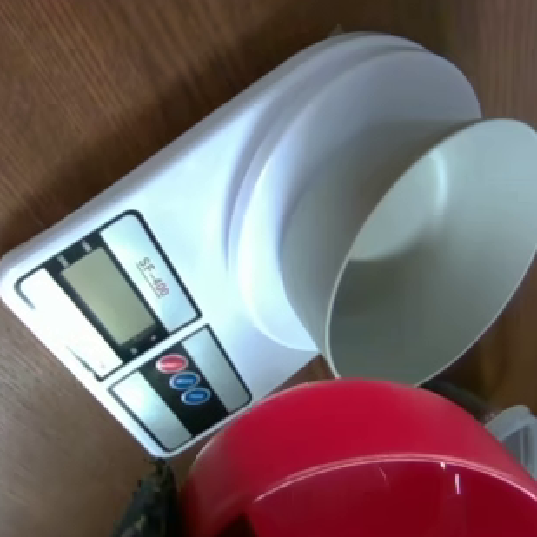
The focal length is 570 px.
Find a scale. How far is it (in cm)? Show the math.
Position in the image: (171, 287)
Opposite edges: (70, 371), (473, 94)
Size in the image = √((473 − 70)² + (371 − 94)²) = 489 px
Real size ≈ 21.4 cm
Distance from the camera = focal length × real size ÷ size in the image = 570 × 21.4 ÷ 489 = 24.9 cm
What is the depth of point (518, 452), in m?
0.430
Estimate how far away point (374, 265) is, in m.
0.270
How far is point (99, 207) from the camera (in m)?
0.211
